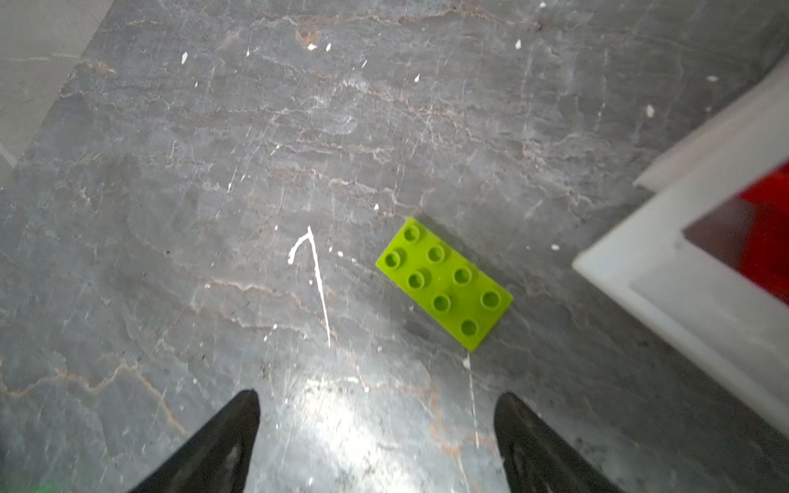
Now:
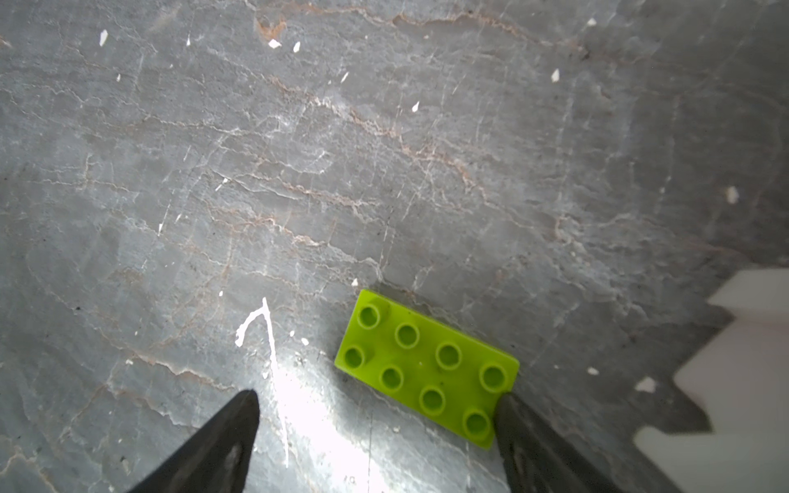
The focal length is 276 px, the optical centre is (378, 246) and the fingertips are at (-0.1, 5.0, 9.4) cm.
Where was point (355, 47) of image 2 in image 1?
[371, 42]
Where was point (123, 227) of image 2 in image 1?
[201, 189]
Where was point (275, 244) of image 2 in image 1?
[316, 187]
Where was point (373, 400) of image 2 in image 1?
[392, 289]
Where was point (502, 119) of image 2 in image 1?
[480, 79]
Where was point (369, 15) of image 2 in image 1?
[381, 19]
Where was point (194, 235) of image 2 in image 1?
[255, 188]
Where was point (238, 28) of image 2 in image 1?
[284, 39]
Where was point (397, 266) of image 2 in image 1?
[407, 191]
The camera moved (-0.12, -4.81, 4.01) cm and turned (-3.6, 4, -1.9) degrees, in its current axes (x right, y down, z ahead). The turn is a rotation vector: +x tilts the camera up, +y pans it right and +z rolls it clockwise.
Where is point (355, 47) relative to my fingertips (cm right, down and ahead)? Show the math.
Match in image 1: (371, 42)
Lens distortion: small, but non-square pixels can throw off triangulation
Estimated depth ≈ 13.6 cm
Right of the camera ≈ -1.1 cm
Down from the camera ≈ -9.2 cm
Offset = (right, down, depth) - fingertips = (-1.1, -9.2, 13.6) - (-0.1, 5.0, 9.4) = (-1.0, -14.2, 4.2) cm
Is that point where the fingertips would close? no
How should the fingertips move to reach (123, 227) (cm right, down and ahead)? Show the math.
Match in image 1: (201, 189)
Lens distortion: small
Corrected for the turn = (201, 189) rotated by (3.6, -4, 1.9) degrees = (172, 161)
Parallax in y = 161 - 227 = -66 px
Pixels from centre = 161 - 246 = -85 px
Depth = (focal length * move down - pixels from centre * move ahead) / parallax = (276 * (-4.81) - (-85) * 4.01) / (-66) = (-1327.56 - (-340.85)) / (-66) = -986.71 / (-66) = 15.0 cm
Right of the camera = (x - centre x) * depth / focal length = (123 - 378) * 15.0 / 276 = -13.9 cm
Down from the camera = (y - centre y) * depth / focal length = (227 - 246) * 15.0 / 276 = -1.0 cm
Offset = (right, down, depth) - fingertips = (-13.9, -1.0, 15.0) - (-0.1, 5.0, 9.4) = (-13.8, -6.0, 5.6) cm
Is that point where the fingertips would close? no
